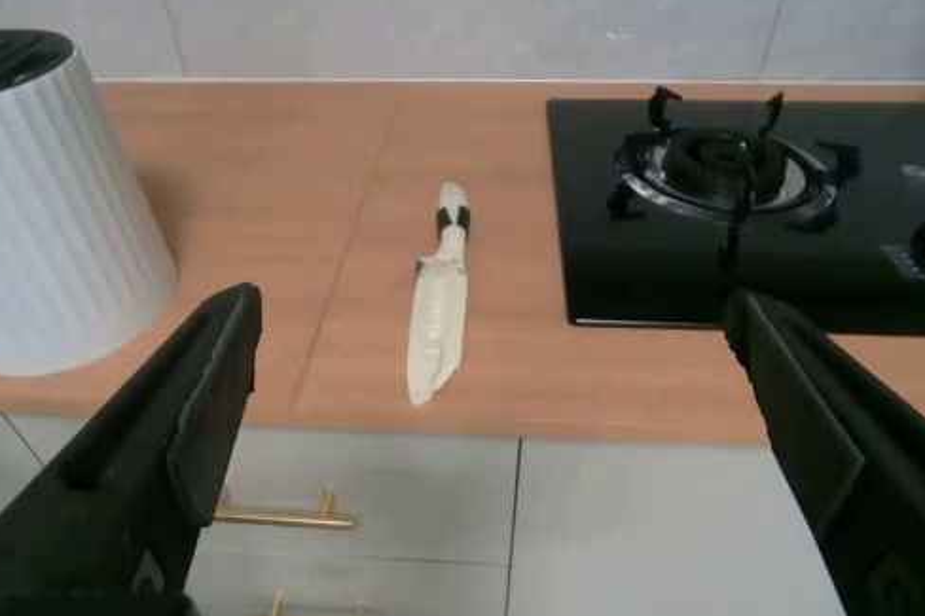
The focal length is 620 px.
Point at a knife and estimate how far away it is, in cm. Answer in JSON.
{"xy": [438, 319], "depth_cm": 47.5}
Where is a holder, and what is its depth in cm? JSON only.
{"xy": [12, 196], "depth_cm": 36.7}
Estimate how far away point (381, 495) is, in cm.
51.3
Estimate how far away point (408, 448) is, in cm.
44.0
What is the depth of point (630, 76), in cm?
83.6
